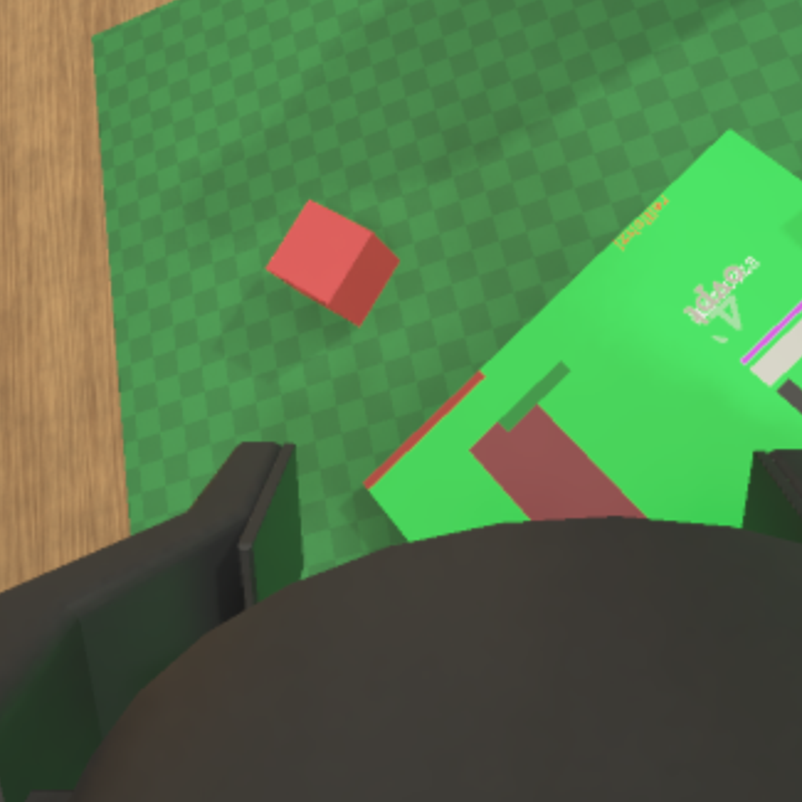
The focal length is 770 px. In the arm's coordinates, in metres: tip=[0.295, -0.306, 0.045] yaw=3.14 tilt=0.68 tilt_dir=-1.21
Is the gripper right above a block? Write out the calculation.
Block: pixel (334, 262)
Spot straight below the gripper: (582, 526)
Error right in the image ≈ -0.067 m
Error up in the image ≈ 0.073 m
Image right, in the arm's axes = (cos(yaw), sin(yaw)) = (cos(3.14), sin(3.14)) = (-1.000, 0.002)
Image up, in the arm's axes = (-sin(yaw), cos(yaw)) = (-0.002, -1.000)
Move = error right × image right + error up × image up = -0.067 × (-1.000, 0.002) + 0.073 × (-0.002, -1.000) = (0.067, -0.073) m
New position = tip + move = (0.295, -0.306) + (0.067, -0.073) = (0.362, -0.379) m
Distance to move = √(0.067² + (-0.073)²) = 0.099 m
Lined up (within 0.02 m)? 0.099 ≥ 0.02, so no
